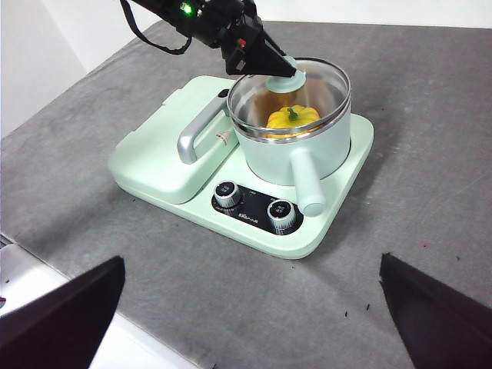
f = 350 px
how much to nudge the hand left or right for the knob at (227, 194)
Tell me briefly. Estimate: 3.2 cm left.
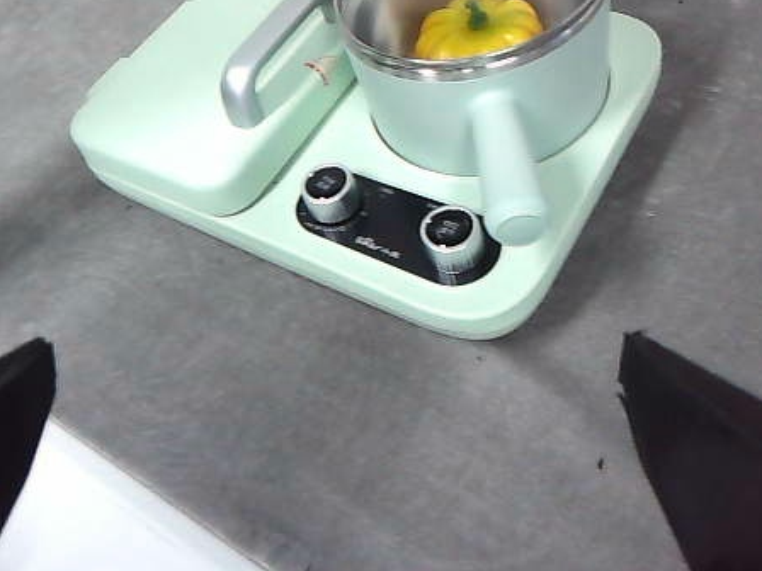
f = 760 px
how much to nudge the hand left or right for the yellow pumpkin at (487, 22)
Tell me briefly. Estimate: 9.2 cm right.
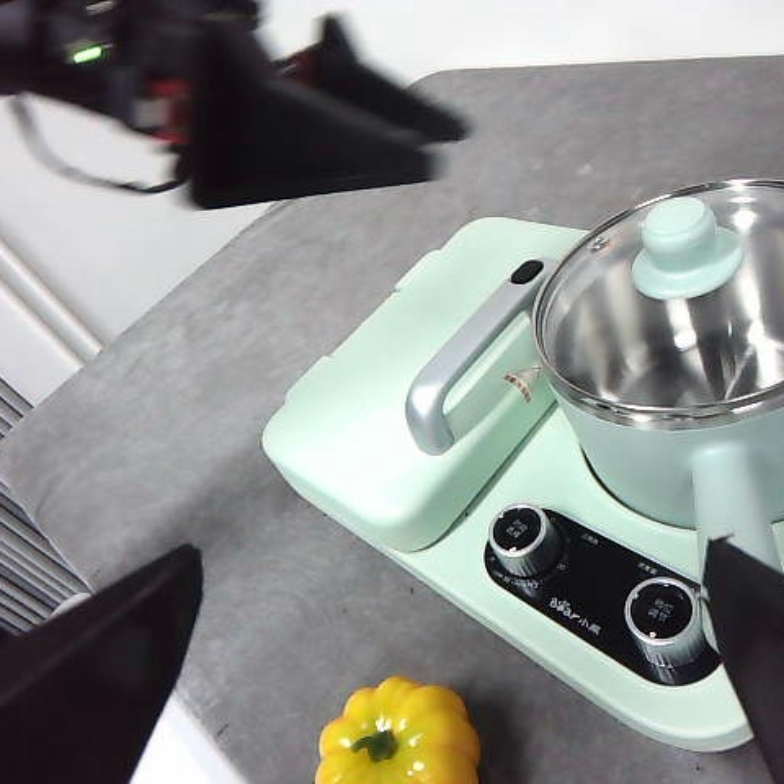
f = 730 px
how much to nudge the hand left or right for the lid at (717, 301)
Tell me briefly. Estimate: 12.0 cm right.
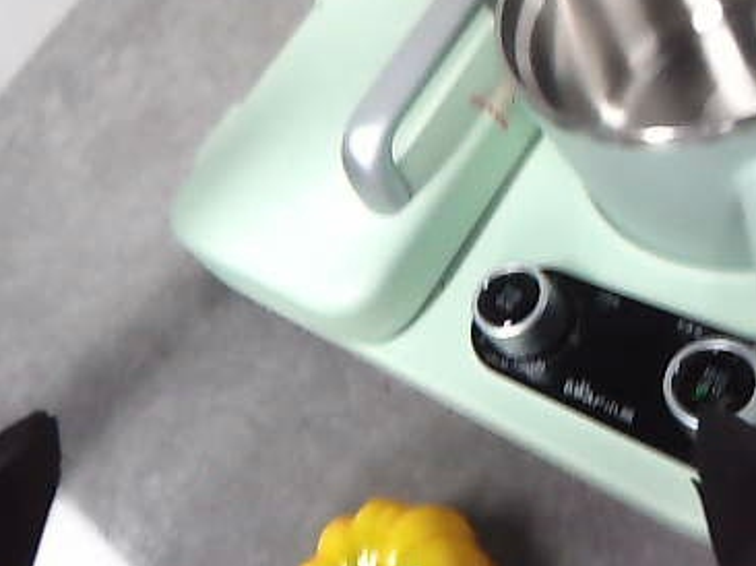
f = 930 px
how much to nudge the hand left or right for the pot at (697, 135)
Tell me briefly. Estimate: 9.8 cm right.
